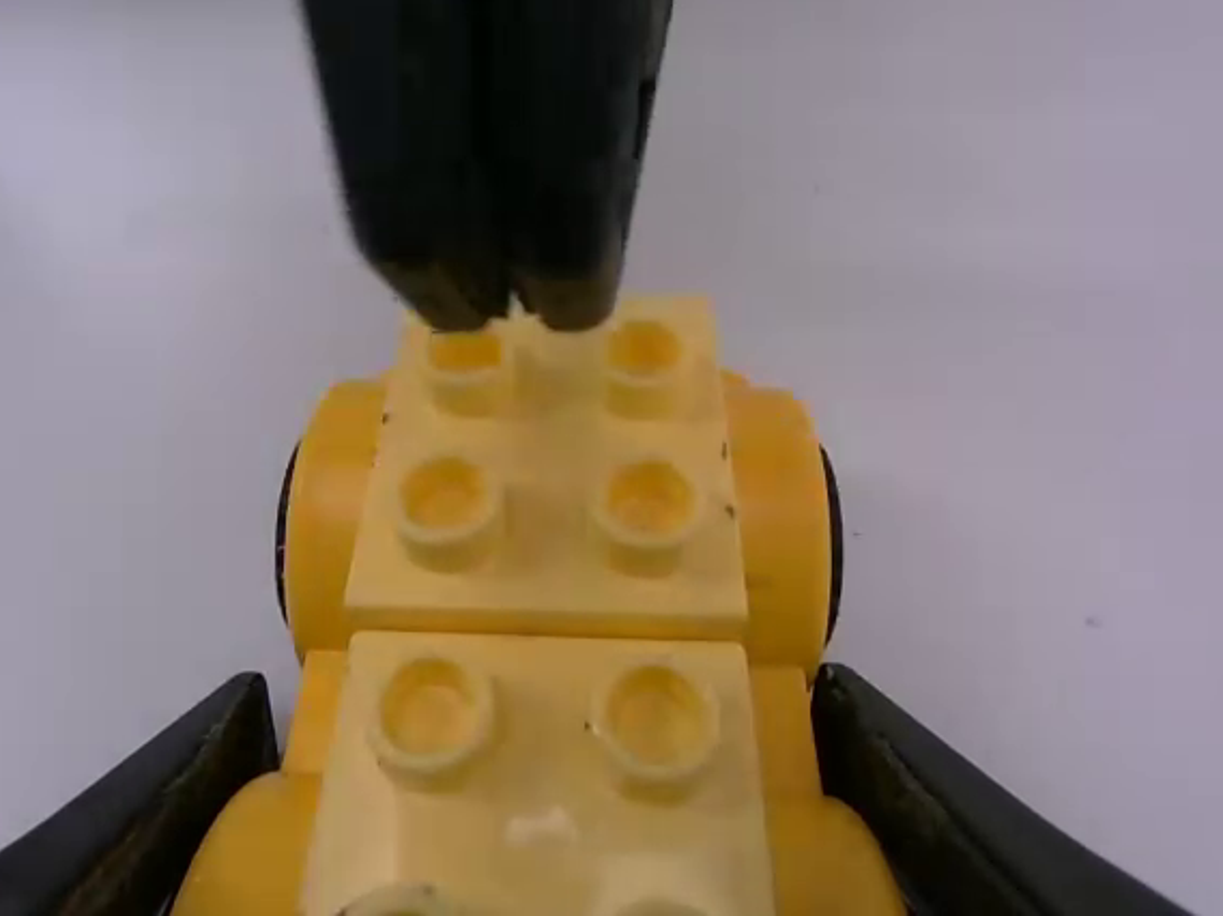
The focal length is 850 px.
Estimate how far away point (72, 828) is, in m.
0.061
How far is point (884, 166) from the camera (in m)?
0.168
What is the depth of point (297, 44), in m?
0.204
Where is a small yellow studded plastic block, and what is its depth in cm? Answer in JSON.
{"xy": [514, 775], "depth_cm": 5.6}
